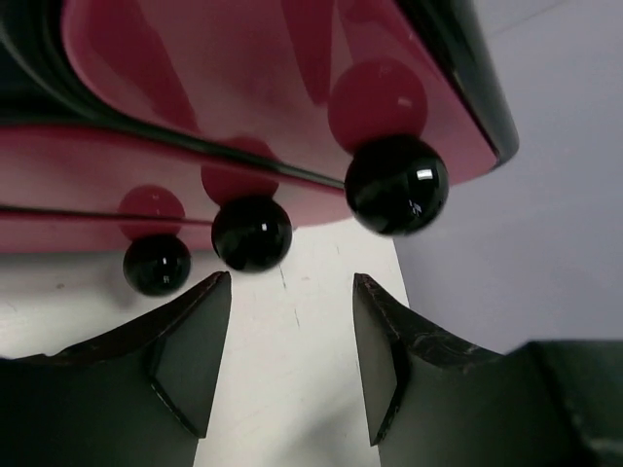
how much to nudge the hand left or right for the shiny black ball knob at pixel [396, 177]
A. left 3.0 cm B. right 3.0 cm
B. right 3.0 cm
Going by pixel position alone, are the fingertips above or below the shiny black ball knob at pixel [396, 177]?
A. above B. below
B. below
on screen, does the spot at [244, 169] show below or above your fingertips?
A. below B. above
B. above
